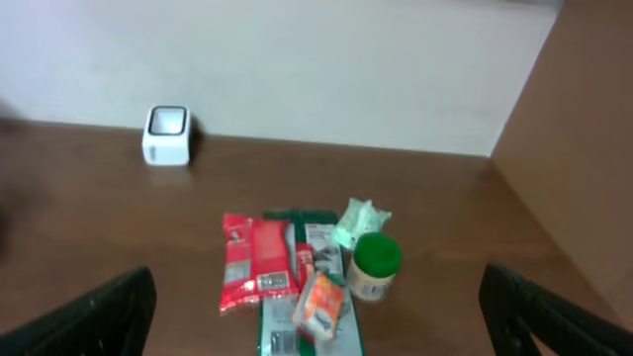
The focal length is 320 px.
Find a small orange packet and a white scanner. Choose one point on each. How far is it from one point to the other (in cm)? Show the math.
Small orange packet: pixel (318, 306), depth ~ 41.8 cm
White scanner: pixel (165, 135), depth ~ 65.8 cm
Offset in the image plane ~ 40.1 cm
Depth offset = 65.8 - 41.8 = 24.0 cm
Straight-line distance = sqrt(offset in the image plane**2 + depth offset**2) = sqrt(40.1**2 + 24.0**2) = 46.7 cm
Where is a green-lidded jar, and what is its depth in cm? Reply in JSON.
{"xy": [375, 266], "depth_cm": 44.6}
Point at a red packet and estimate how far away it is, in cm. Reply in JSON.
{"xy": [254, 261], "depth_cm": 48.0}
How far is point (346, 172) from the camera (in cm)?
73.8
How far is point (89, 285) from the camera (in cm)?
46.1
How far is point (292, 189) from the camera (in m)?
0.671
